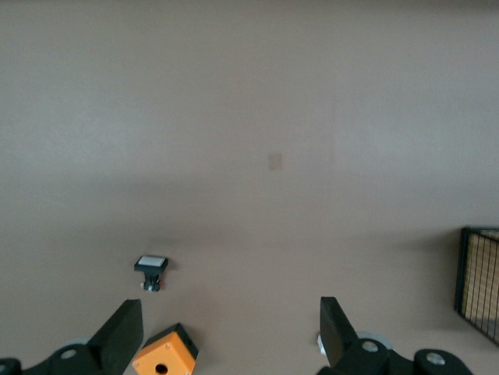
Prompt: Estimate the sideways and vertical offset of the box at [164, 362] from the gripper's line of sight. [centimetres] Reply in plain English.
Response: Translate 13.5 cm to the left and 25.1 cm down.

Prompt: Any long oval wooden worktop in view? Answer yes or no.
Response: No

